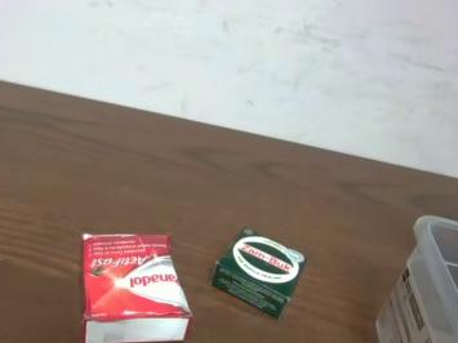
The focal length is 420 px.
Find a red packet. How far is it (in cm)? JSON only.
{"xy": [137, 311], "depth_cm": 26.7}
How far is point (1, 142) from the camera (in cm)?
46.4
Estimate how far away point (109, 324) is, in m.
0.264
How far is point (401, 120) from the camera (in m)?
0.570
